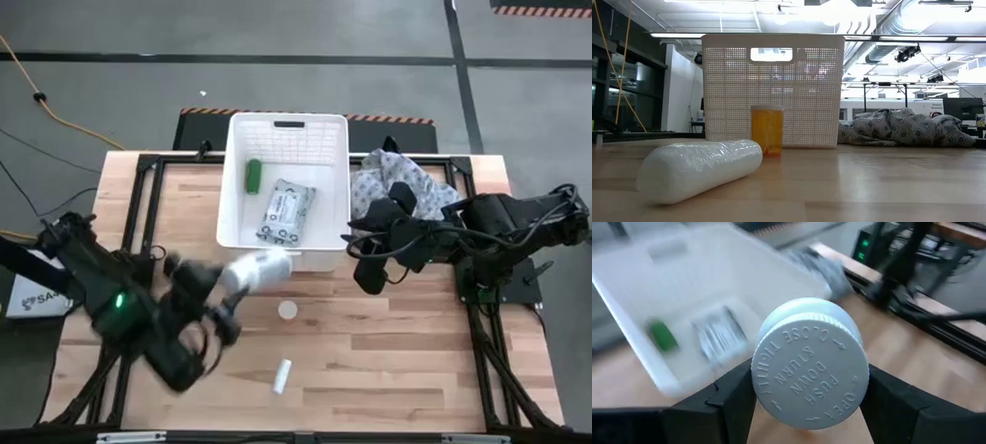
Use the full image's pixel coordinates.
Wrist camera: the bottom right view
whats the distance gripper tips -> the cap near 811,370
~1.0 in
